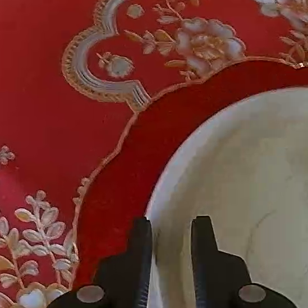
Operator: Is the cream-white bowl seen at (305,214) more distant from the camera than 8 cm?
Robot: yes
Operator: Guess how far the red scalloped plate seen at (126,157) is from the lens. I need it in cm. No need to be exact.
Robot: 15 cm
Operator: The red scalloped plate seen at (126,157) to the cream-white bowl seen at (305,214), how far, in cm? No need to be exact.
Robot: 8 cm
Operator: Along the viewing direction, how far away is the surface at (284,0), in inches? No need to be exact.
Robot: 9 in
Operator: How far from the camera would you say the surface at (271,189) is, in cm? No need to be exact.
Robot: 14 cm
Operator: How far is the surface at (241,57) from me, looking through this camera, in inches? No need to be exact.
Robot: 9 in
